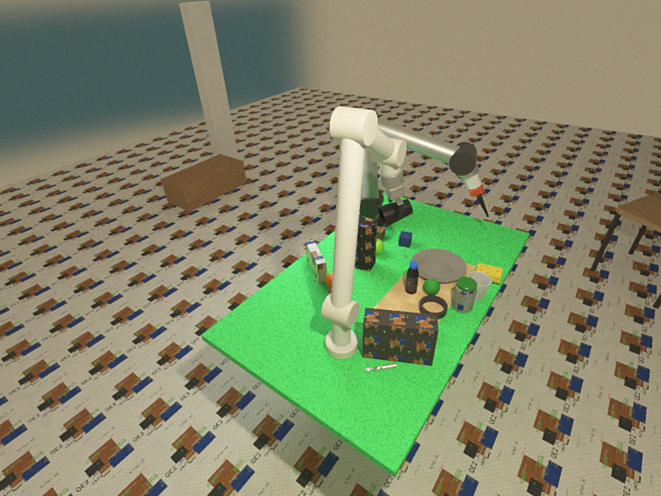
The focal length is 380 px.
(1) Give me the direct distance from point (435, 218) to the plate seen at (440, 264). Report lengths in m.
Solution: about 0.37 metres
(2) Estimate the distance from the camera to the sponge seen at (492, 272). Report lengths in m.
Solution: about 1.43 metres
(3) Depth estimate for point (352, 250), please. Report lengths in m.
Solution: about 1.01 metres
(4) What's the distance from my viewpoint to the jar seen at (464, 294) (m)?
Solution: about 1.27 metres
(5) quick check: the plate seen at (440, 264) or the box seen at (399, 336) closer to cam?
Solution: the box
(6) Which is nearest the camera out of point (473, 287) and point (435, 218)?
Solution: point (473, 287)
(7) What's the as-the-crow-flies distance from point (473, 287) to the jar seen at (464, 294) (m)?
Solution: about 0.04 metres
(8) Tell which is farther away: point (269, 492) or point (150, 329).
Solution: point (150, 329)
